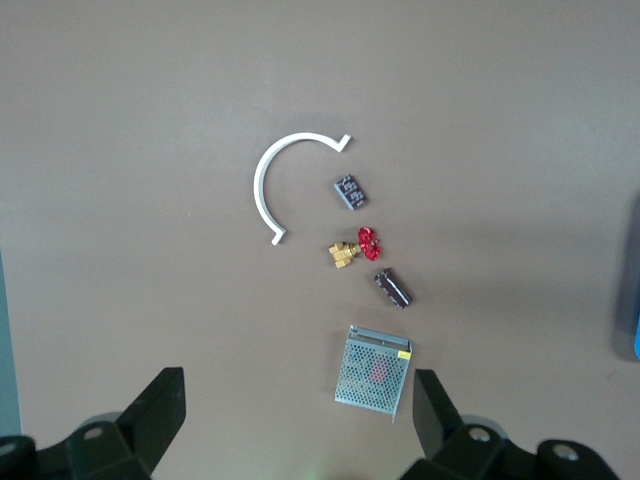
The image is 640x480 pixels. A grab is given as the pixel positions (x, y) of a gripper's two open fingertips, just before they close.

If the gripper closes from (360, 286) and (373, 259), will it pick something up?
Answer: No

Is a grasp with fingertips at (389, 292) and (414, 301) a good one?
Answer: No

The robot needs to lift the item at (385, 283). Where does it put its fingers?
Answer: [[381, 295], [404, 277]]

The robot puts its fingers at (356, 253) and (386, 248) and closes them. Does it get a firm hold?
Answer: Yes

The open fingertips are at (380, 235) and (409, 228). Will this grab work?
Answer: No

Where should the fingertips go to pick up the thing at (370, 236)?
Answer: [[355, 245], [383, 238]]

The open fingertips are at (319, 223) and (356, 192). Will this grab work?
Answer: No

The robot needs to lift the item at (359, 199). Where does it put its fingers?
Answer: [[337, 201], [364, 183]]

